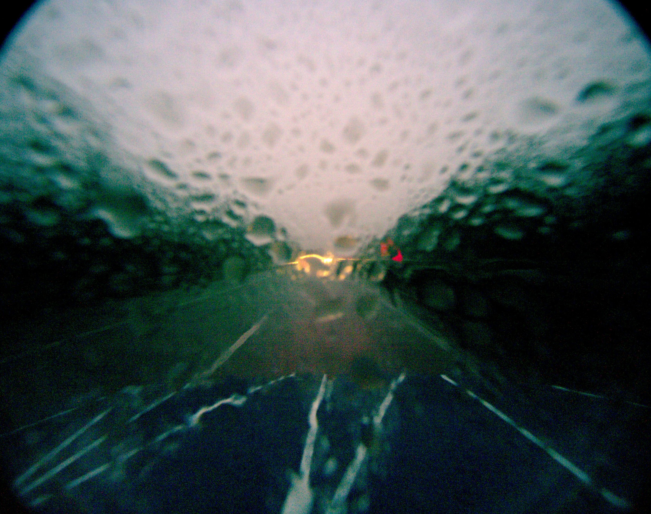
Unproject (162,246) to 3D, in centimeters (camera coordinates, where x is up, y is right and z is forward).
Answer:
(250, -3165, 4415)

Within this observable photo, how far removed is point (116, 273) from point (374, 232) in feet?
217

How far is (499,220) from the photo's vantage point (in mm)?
42236

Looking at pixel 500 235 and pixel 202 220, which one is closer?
pixel 500 235

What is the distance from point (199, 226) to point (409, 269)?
259ft

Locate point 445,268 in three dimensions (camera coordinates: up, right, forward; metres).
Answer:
(-0.30, 3.89, 7.47)

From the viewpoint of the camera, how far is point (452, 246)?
63447 mm

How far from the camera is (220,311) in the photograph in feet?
25.4

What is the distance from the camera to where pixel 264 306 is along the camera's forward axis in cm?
834

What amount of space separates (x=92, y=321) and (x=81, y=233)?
2132cm

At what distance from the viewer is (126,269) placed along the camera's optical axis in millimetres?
25438

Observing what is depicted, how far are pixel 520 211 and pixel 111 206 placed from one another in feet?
191

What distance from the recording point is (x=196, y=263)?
37.5 metres

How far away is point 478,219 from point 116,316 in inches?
1952

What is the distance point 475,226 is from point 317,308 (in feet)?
153

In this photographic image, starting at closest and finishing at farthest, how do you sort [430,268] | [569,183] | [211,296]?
[430,268] → [211,296] → [569,183]

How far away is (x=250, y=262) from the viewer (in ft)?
133

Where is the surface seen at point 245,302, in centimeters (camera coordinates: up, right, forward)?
(-172, -329, 922)

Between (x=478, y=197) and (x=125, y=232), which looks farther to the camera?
(x=478, y=197)

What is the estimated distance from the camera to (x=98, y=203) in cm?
2303

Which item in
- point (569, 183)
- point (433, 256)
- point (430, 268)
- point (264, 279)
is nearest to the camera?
point (430, 268)

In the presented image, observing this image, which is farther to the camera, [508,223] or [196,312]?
[508,223]

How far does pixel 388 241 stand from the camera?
76.4 m
